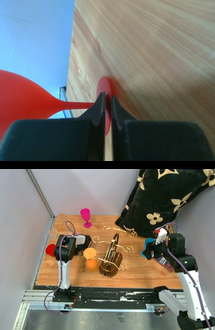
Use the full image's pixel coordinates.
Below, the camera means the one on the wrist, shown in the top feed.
* **the spot at pixel (x=148, y=113) distance from lens:** 12 centimeters
* **the spot at pixel (x=175, y=24) z distance from camera:** 8 centimeters
* **depth of the spot at pixel (x=69, y=83):** 35 centimeters
* **distance camera to the spot at pixel (x=44, y=42):** 32 centimeters
* **3D dist the spot at pixel (x=44, y=42) to the spot at pixel (x=195, y=102):** 34 centimeters
* **closer to camera (the spot at pixel (x=195, y=102) vs the spot at pixel (x=24, y=101)):** The spot at pixel (x=195, y=102)
* **straight-line distance the spot at pixel (x=69, y=83) to the spot at pixel (x=148, y=113):** 27 centimeters
* **the spot at pixel (x=197, y=49) camera depth:** 8 centimeters
